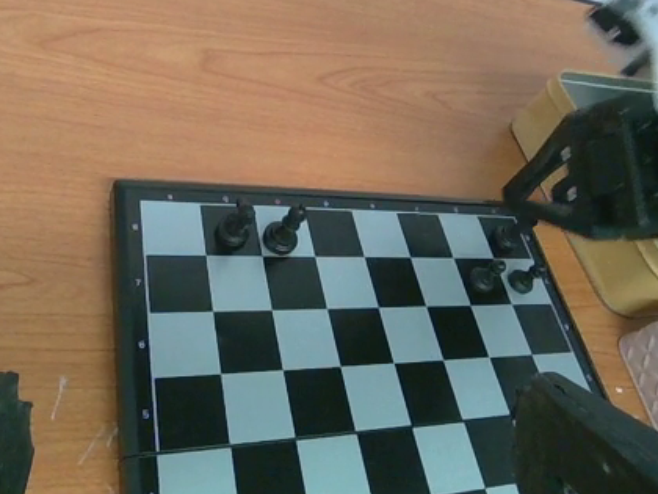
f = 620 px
the board near [317, 395] approach-axis distance ahead of gripper - 6 inches
the board near [317, 395] left/right from fingers - right by 1 inch
